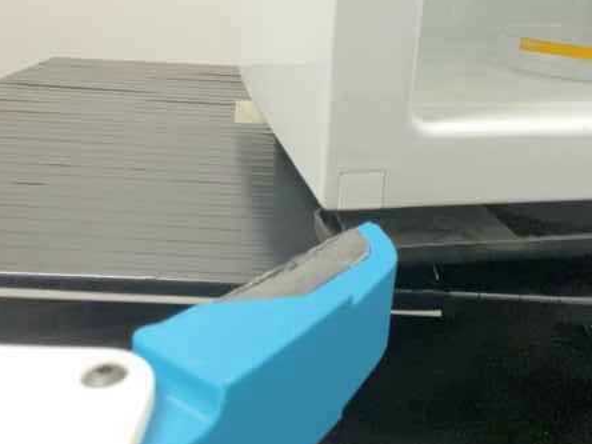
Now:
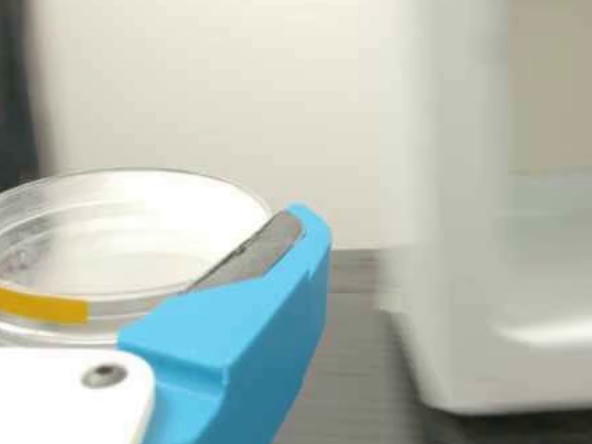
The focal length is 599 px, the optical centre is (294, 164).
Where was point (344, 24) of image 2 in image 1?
out of view
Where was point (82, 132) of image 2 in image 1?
out of view
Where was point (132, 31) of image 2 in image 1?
out of view
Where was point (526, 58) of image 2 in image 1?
out of view
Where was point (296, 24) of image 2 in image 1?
out of view
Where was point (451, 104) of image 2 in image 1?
out of view
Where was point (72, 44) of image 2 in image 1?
out of view
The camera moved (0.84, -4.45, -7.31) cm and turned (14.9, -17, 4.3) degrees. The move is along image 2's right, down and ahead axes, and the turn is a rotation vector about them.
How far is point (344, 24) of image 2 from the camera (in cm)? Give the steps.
In image 1: out of view, so can't triangulate
Depth ≈ 106.3 cm
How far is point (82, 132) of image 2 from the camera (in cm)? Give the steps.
In image 1: out of view, so can't triangulate
Depth ≈ 122.2 cm
